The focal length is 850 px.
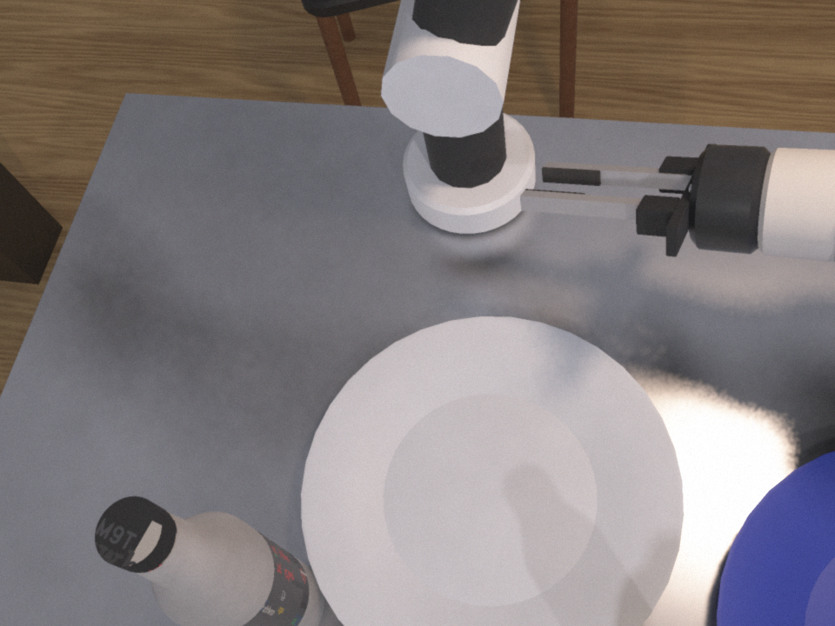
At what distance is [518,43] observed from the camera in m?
1.771

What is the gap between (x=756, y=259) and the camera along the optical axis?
2.074ft

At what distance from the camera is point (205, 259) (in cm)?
70.2

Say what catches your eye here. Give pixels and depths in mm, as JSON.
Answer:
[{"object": "plate", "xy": [492, 484], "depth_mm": 581}]

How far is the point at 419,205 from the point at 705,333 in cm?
23.6

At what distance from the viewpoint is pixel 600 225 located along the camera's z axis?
66.4 centimetres

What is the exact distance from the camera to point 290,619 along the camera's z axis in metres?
0.506

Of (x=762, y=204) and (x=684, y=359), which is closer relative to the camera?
(x=762, y=204)

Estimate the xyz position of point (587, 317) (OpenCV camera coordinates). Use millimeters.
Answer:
(126, 4, 631)

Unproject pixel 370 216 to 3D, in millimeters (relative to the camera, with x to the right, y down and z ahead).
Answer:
(-38, -79, 698)

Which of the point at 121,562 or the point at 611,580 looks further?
the point at 611,580

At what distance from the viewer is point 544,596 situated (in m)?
0.544

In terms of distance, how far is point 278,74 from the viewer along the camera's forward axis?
1827mm

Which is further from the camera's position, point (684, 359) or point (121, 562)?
point (684, 359)

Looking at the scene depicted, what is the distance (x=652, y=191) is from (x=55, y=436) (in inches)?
19.67

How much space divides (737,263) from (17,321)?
142.5 centimetres

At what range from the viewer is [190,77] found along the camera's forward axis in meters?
1.859

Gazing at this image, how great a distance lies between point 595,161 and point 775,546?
32.3 cm
